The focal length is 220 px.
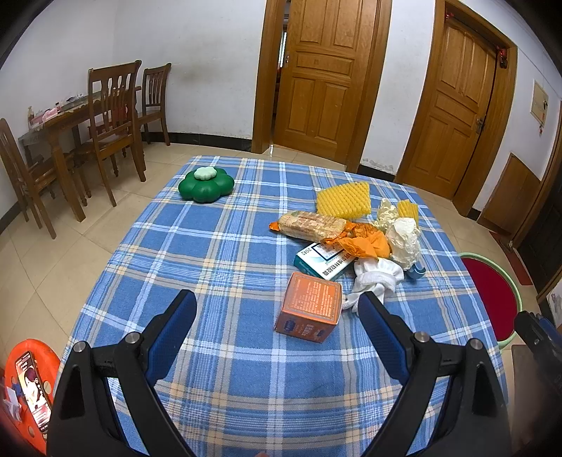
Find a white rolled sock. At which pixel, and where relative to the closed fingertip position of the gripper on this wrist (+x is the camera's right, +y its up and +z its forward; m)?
(377, 278), offset (0.104, -0.013, 0.074)

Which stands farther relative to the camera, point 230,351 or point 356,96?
point 356,96

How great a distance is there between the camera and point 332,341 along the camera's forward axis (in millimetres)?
188

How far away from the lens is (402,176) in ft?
5.47

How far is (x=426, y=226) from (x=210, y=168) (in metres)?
0.42

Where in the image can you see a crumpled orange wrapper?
[365, 243]

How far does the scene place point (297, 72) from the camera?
1604mm

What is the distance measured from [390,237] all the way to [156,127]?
2.56 m

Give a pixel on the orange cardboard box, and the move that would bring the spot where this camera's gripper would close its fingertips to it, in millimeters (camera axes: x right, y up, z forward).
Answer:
(309,308), offset (26, -27, 37)

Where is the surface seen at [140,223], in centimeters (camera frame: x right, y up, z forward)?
(-21.0, 1.4, 28.2)

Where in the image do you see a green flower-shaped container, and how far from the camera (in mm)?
[205,185], 327 mm

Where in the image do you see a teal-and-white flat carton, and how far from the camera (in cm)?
[323,260], 24.2 cm

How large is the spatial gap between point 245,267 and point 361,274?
0.434 feet

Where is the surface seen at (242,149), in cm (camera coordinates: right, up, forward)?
(-34.0, 79.6, 195.0)

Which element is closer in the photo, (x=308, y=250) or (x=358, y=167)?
(x=308, y=250)

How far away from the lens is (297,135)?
78.58 inches

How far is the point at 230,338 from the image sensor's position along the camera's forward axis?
0.18 meters

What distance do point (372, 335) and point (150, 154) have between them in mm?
2386

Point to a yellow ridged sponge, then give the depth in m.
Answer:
[344,200], 0.291 m

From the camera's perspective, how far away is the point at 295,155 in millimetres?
1979

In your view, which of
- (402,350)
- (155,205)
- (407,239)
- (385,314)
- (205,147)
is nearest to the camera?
(402,350)

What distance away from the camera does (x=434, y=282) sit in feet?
0.81

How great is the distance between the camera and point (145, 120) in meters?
1.55
